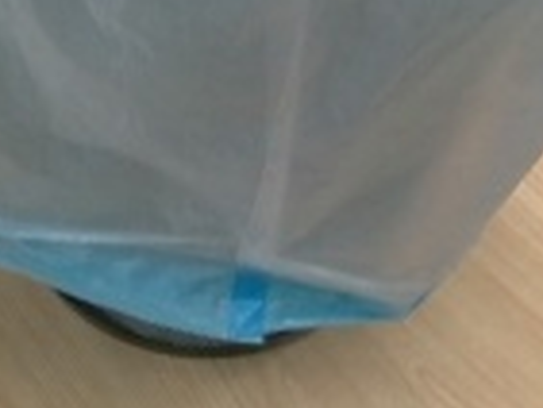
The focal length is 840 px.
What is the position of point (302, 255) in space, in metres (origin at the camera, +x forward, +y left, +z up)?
(0.246, -0.009, -0.015)

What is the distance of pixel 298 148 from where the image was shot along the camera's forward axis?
19.4 centimetres

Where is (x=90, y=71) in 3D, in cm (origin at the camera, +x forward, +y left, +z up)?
(17.5, 3.8, 2.8)

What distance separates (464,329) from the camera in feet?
1.280

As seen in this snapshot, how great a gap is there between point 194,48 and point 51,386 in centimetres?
24.1

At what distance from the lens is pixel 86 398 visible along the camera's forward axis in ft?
1.182

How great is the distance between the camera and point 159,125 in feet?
0.621

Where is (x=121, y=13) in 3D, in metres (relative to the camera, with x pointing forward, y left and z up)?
(0.156, 0.028, 0.035)

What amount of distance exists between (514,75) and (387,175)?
1.64 inches

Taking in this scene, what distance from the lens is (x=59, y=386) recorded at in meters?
0.362

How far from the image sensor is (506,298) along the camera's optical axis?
40.1cm

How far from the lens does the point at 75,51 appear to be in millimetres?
170

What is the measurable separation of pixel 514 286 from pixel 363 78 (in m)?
0.261

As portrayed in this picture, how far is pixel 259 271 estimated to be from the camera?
258 mm

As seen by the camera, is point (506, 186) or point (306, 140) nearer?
point (306, 140)

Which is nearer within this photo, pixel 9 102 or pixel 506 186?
pixel 9 102

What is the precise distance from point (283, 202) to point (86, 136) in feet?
0.173

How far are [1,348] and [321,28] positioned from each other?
0.265 meters

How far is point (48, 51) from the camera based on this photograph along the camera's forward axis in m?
0.173

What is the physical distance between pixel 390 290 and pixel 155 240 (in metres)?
0.073
